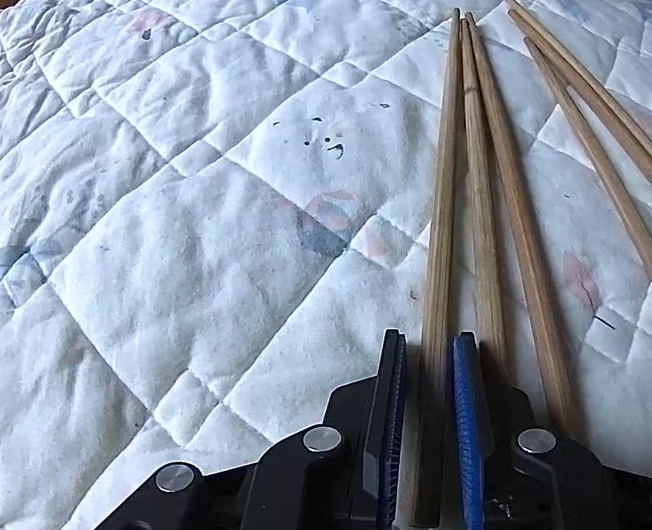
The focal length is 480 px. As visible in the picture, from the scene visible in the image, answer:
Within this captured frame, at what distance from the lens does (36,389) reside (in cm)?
11.9

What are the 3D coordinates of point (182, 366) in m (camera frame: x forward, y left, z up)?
(0.126, 0.040, -0.028)

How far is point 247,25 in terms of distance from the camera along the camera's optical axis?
0.223 metres

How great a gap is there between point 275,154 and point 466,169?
69 millimetres

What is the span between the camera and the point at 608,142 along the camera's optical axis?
17.9 cm

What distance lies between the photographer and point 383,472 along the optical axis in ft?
0.240

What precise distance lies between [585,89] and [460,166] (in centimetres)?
9.3

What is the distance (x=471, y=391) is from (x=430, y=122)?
0.400 feet

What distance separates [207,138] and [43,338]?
9.4 cm

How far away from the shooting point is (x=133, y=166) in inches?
6.58

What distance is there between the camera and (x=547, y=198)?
0.521ft

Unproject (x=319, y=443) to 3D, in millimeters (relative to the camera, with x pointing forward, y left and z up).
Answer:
(79, 2, -31)

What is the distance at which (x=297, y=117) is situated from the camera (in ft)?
0.594

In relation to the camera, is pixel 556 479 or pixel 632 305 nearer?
pixel 556 479

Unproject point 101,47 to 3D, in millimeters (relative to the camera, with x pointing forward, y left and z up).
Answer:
(216, 125, 109)

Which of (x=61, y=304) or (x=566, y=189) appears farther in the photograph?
(x=566, y=189)

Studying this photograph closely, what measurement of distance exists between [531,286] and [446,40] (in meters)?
0.145

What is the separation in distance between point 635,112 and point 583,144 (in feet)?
0.177

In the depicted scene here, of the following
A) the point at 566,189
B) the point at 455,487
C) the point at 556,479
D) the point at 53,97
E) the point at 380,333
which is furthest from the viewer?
the point at 53,97

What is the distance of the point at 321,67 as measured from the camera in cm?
20.2

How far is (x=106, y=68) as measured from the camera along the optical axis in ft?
0.671

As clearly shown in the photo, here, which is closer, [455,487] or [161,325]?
[455,487]

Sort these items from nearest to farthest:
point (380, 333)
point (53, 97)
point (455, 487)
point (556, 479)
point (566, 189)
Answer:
point (556, 479) < point (455, 487) < point (380, 333) < point (566, 189) < point (53, 97)
